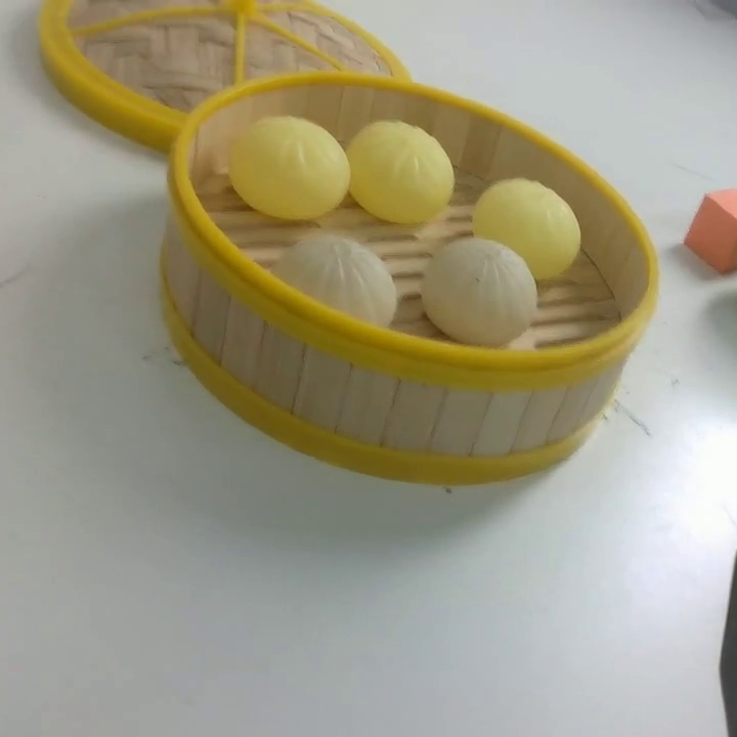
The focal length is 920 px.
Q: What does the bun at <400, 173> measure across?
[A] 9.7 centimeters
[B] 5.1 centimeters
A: B
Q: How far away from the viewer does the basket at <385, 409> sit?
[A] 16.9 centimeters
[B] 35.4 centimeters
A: B
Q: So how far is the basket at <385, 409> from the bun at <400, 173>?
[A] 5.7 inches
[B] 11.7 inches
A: A
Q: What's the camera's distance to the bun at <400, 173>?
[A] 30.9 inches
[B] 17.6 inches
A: B
